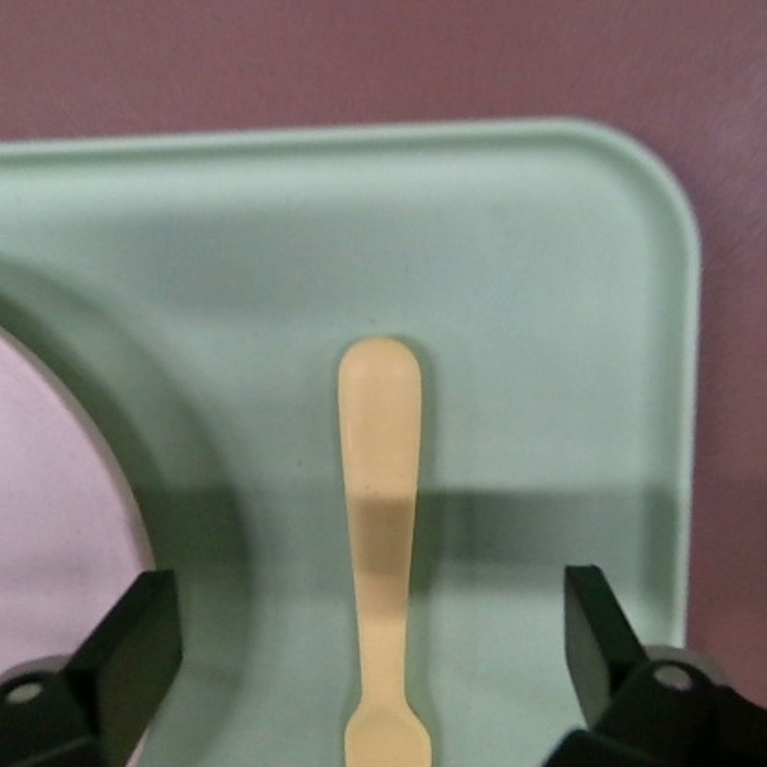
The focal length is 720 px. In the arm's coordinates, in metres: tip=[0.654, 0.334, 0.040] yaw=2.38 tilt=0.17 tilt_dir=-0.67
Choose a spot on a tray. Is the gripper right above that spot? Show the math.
Tray: at (564, 286)
Spot straight below the gripper: (399, 528)
Gap right in the image ~ 0.043 m
Gap up in the image ~ 0.065 m
Image right, in the arm's axes = (cos(yaw), sin(yaw)) = (cos(2.38), sin(2.38)) = (-0.724, 0.690)
Image up, in the arm's axes = (-sin(yaw), cos(yaw)) = (-0.690, -0.724)
Move = gap right * image right + gap up * image up = 0.043 * (-0.724, 0.690) + 0.065 * (-0.690, -0.724) = (-0.076, -0.017) m
Target = tip + move = (0.654, 0.334) + (-0.076, -0.017) = (0.578, 0.317) m
Length of the move = sqrt((-0.076)**2 + (-0.017)**2) = 0.078 m
Lined up (within 0.02 m)? 0.078 >= 0.02, so no
